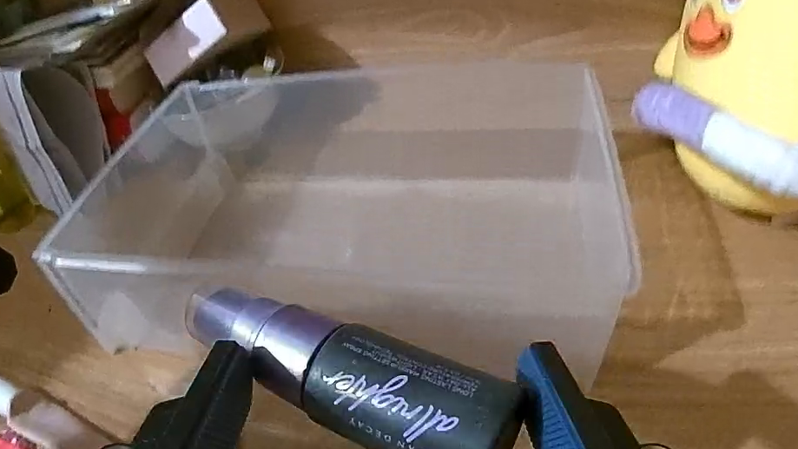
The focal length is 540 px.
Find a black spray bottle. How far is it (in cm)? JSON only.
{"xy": [431, 413], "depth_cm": 9.7}
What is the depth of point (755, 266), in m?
0.234
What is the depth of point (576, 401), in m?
0.087
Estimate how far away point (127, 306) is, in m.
0.232
